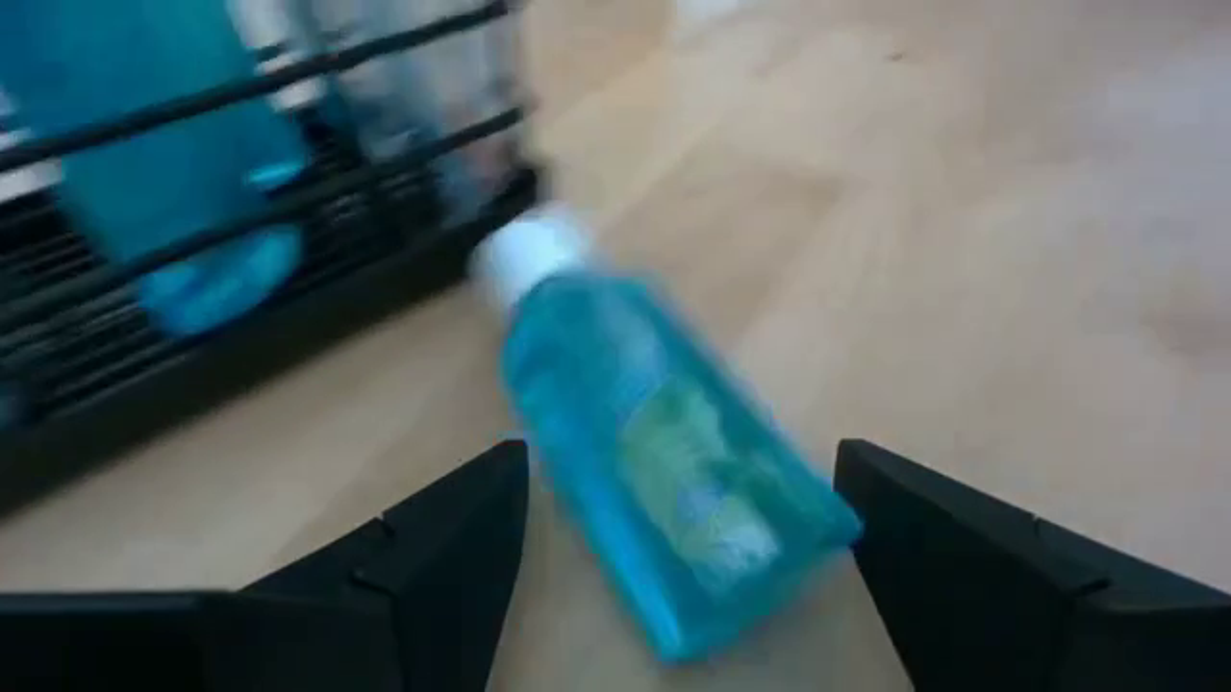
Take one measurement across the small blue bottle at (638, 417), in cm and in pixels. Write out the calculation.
Physical size ≈ 3.6 cm
Opposite edges: (554, 489), (712, 355)
Size in pixels = sqrt((712 - 554)^2 + (489 - 355)^2) = 207 px
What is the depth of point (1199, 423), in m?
0.125
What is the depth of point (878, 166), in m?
0.187
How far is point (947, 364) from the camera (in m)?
0.136
